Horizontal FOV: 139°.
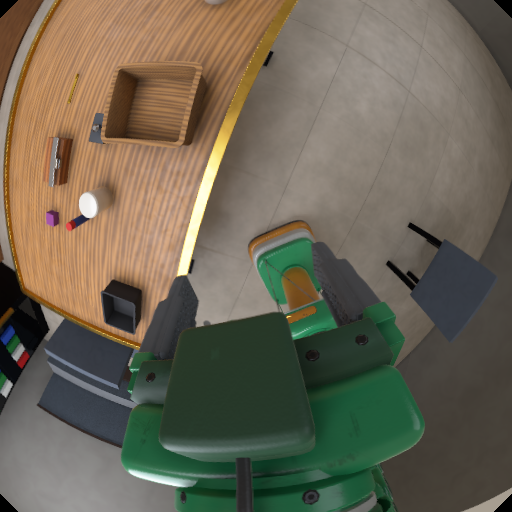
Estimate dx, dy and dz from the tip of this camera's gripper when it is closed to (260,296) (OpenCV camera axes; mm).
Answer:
(41, 323, 1569)

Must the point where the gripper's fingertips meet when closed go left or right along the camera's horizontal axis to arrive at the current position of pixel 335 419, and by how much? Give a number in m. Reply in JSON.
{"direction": "right", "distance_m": 0.024}

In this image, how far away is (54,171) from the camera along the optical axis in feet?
1.389

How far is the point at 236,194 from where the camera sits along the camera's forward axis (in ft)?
4.352

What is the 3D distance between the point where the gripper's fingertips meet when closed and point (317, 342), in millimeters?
96

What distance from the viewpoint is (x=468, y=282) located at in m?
0.813

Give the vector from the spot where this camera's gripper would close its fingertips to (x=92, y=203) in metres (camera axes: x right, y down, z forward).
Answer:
(-0.467, -0.165, 0.307)

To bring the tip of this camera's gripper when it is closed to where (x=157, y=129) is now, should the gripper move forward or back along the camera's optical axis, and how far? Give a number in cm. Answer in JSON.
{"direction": "forward", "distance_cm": 31.3}

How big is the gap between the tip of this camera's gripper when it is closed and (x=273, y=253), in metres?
1.060

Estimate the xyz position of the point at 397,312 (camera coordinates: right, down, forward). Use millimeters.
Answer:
(1649, 658, 2008)

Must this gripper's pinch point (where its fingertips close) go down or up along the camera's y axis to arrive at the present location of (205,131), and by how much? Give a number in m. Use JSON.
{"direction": "up", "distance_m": 0.355}

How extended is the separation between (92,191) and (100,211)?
0.067 meters

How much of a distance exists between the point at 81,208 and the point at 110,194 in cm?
10.6

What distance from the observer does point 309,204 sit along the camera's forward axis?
1.385 m

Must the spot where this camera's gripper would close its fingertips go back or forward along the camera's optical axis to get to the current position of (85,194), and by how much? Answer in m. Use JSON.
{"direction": "forward", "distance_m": 0.291}

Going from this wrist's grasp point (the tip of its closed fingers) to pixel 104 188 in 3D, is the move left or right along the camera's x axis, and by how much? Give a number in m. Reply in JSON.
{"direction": "left", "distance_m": 0.472}

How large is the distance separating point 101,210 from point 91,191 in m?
0.068

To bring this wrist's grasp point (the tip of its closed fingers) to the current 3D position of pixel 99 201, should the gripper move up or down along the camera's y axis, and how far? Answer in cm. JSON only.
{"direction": "up", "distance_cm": 17.2}

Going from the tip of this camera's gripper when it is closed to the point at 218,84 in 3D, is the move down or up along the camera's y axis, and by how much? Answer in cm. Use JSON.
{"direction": "up", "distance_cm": 48.0}

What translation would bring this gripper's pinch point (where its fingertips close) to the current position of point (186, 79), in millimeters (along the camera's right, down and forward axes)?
(-184, -490, 248)
